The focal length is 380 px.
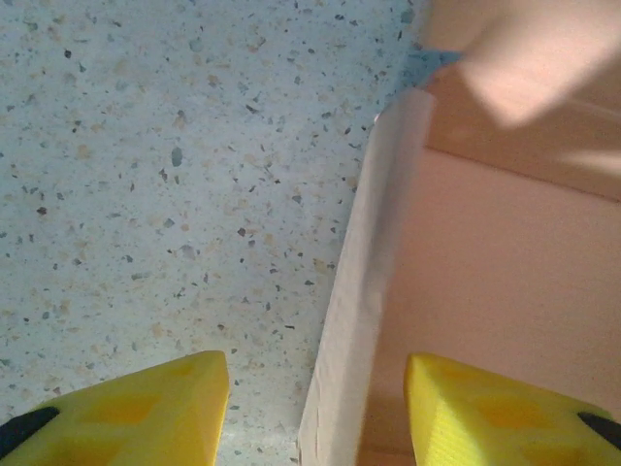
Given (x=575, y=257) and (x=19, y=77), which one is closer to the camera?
(x=19, y=77)

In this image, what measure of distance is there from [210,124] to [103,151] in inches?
1.26

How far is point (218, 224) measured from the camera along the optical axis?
0.12 meters

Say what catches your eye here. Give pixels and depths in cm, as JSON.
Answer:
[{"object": "speckled table", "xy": [146, 193], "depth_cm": 11.2}, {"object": "paper box", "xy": [485, 271], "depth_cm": 12.8}]

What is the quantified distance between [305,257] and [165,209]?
0.04 m

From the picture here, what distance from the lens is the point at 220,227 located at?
0.12 m

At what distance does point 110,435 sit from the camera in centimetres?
5.7

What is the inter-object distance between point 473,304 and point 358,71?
0.09 m

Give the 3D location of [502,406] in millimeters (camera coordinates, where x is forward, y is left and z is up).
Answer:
(69, -36, -32)

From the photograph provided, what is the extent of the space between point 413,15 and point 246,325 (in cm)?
11.3

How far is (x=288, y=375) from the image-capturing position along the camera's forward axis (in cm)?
12.0

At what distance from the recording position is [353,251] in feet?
0.38

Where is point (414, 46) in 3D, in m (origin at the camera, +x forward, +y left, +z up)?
(0.121, -0.034, 0.060)

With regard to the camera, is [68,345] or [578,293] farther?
[578,293]

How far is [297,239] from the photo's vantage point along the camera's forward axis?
0.12 m

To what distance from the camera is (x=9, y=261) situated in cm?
10.8

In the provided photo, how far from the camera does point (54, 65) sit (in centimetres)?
10.7
